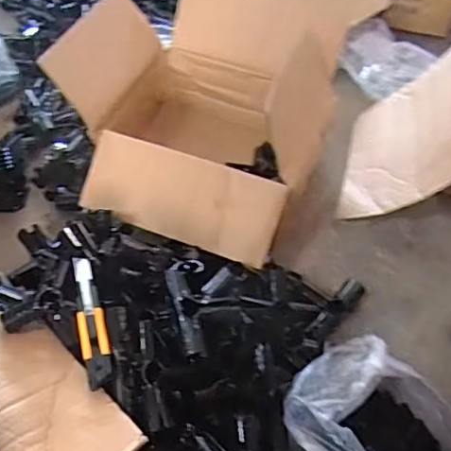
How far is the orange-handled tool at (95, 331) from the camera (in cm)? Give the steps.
Opposite edges: (76, 258), (103, 384)
Physical size parallel to the image plane ≈ 16.3 cm
Size in the image = √((103 - 76)² + (384 - 258)²) = 129 px
Focal length ≈ 580 px
Distance from the camera = focal length · physical size / size in the image = 580 · 16.3 / 129 = 73.3 cm
